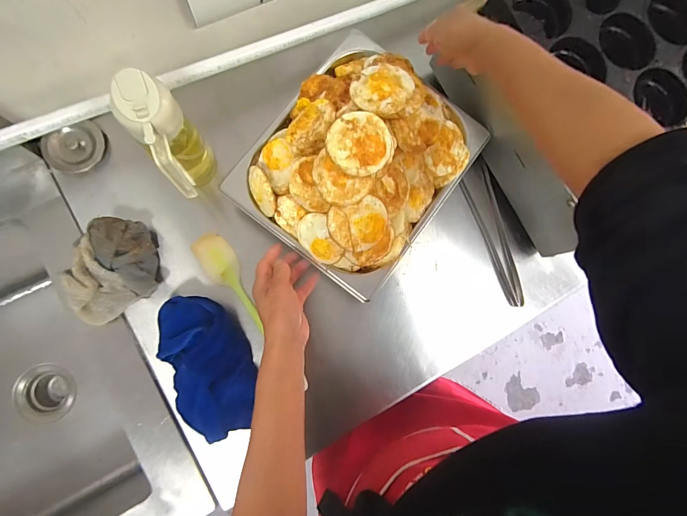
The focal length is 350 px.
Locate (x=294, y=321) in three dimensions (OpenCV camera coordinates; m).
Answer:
(-0.054, 0.071, 0.388)

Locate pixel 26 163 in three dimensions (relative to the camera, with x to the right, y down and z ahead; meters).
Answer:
(-0.444, -0.132, 0.487)

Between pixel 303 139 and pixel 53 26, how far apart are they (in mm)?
302

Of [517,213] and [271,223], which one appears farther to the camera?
[517,213]

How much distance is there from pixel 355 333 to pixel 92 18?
514 mm

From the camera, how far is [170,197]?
0.55 m

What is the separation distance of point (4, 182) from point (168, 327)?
1.037ft

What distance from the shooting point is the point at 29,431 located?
0.65m

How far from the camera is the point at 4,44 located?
1.268 feet

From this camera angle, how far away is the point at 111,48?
0.44 meters

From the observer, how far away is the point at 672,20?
477mm

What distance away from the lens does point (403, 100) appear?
1.297ft

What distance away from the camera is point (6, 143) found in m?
0.43

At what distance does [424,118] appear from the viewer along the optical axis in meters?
0.43

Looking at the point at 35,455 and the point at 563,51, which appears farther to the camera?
the point at 35,455

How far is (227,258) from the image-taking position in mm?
511

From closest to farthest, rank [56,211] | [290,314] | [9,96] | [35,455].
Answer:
[290,314] < [9,96] < [56,211] < [35,455]

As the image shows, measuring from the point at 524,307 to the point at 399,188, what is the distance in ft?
0.96

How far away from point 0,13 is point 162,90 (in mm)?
173

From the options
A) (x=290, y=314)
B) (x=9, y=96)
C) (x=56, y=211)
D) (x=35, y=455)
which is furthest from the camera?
(x=35, y=455)

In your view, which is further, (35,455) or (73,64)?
(35,455)

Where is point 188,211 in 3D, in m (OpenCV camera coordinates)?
(-0.253, -0.075, 0.570)

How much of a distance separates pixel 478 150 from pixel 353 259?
0.26 m
